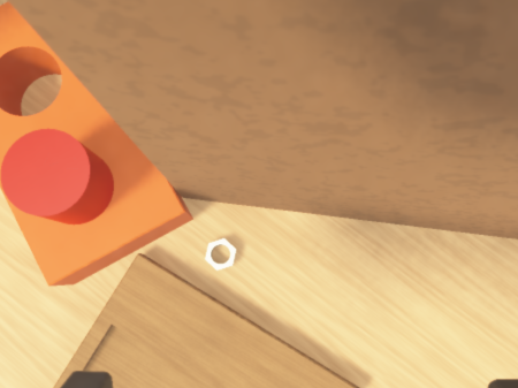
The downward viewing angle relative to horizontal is 81°.
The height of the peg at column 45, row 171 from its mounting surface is 2.4 cm.
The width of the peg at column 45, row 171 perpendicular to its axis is 2.4 cm.
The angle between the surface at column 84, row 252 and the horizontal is 0°.
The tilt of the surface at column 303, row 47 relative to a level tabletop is 90°.
